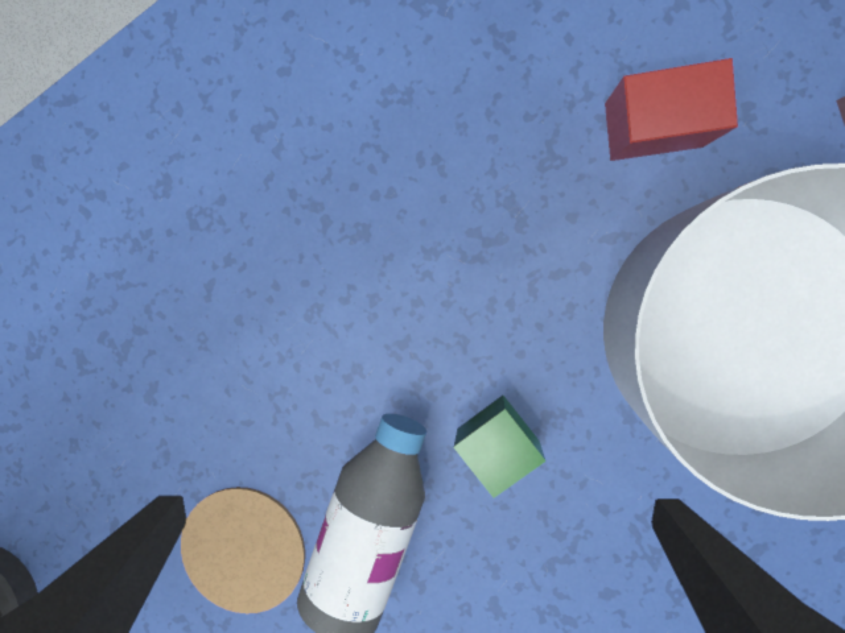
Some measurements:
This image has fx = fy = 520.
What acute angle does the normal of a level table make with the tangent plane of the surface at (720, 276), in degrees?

90

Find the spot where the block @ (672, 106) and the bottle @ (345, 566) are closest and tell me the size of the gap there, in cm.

20.3

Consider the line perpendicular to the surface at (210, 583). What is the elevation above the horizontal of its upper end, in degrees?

90

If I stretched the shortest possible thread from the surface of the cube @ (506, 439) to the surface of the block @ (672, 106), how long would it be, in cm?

16.4

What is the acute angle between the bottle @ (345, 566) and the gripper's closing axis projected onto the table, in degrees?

71

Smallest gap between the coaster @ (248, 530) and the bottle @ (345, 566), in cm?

1.5

